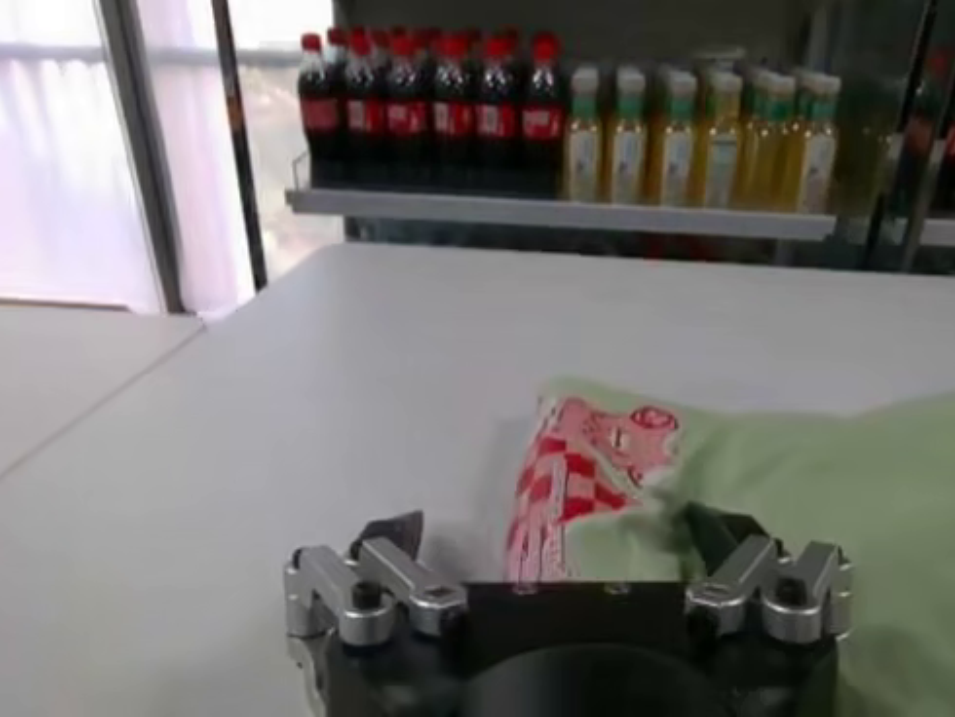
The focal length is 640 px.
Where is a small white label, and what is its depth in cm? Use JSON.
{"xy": [819, 145], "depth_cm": 98.5}
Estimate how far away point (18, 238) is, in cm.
191.4
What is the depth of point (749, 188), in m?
1.03
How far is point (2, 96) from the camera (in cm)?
174.1
